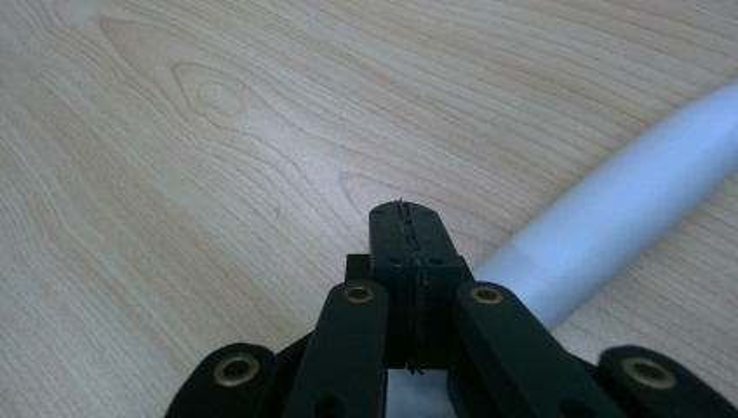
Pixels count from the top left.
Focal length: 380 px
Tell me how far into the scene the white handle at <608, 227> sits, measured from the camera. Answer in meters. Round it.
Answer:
Depth: 0.11 metres.
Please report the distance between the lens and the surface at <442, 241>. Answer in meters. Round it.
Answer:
It's roughly 0.08 metres from the lens.
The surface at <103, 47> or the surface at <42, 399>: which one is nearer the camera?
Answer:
That's the surface at <42, 399>.
